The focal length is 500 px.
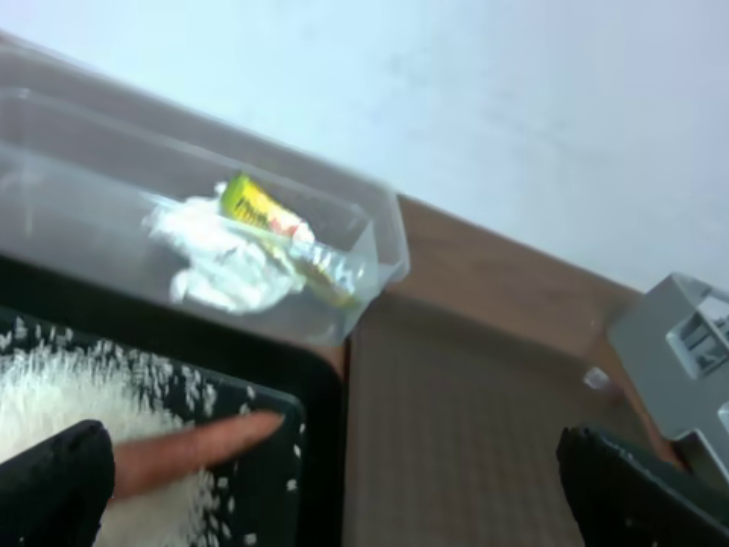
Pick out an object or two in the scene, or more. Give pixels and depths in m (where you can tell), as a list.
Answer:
- printed wrapper (265, 213): 0.402 m
- shallow black tray (321, 418): 0.319 m
- loose rice (12, 411): 0.251 m
- crumpled tissue (217, 266): 0.329 m
- clear tub (29, 123)
- orange carrot (204, 445): 0.266 m

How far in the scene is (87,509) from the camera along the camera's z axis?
8.7cm

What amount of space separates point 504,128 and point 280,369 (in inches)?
16.48

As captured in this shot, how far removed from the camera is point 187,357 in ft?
1.046

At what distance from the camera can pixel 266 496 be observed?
28.0 cm

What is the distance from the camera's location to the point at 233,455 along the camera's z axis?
28.8cm

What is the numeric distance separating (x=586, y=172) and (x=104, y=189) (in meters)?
0.560

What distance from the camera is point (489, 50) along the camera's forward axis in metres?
0.541

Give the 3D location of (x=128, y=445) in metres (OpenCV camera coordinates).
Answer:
(-0.121, 0.089, 0.245)

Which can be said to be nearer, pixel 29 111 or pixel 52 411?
pixel 52 411

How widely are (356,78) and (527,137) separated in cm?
21.7

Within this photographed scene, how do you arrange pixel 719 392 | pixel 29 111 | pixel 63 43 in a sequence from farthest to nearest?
pixel 63 43, pixel 719 392, pixel 29 111

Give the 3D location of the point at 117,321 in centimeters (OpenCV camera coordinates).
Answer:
(-15.7, 3.1, 30.5)

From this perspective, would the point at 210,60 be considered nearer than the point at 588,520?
No

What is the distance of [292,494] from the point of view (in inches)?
11.30

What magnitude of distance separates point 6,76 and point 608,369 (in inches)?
24.10

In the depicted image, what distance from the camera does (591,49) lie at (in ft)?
1.781

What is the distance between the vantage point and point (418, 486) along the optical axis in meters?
0.331
